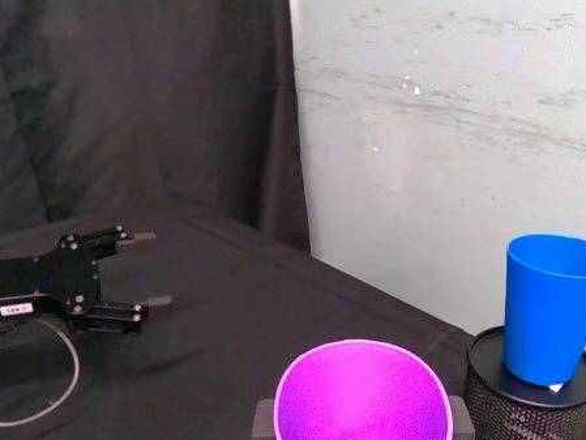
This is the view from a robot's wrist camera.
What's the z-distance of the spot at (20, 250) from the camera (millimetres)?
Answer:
737
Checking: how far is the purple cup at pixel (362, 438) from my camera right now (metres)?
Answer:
0.171
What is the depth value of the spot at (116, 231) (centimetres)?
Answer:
46.6
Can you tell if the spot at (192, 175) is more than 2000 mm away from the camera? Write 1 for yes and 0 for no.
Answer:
0
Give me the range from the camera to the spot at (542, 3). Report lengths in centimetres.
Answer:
64.0
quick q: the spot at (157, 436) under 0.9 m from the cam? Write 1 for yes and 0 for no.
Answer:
1
